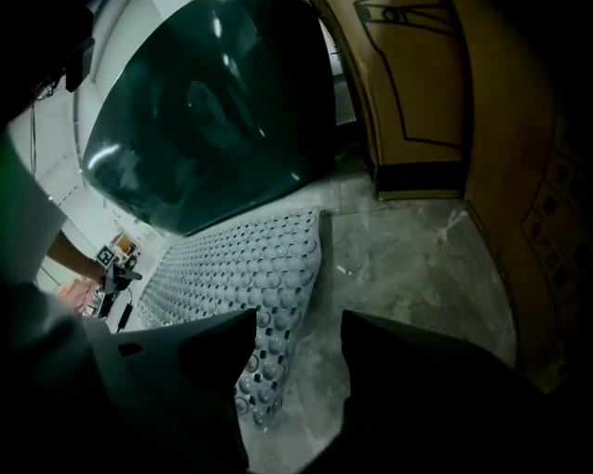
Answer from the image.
| farther target (the spot at (271, 170), the spot at (348, 202)) | The spot at (271, 170). |
| the spot at (199, 202) z-depth | 36.3 cm. |
| estimated depth of the spot at (202, 148) | 24.1 cm. |
| camera depth of the spot at (201, 225) | 44.9 cm. |
| the spot at (171, 171) depth beyond the spot at (425, 206) | 9.6 cm. |
| distance between the spot at (201, 225) and the spot at (171, 171) | 21.7 cm. |
| the spot at (425, 206) / the spot at (348, 202) distance | 13.6 cm. |
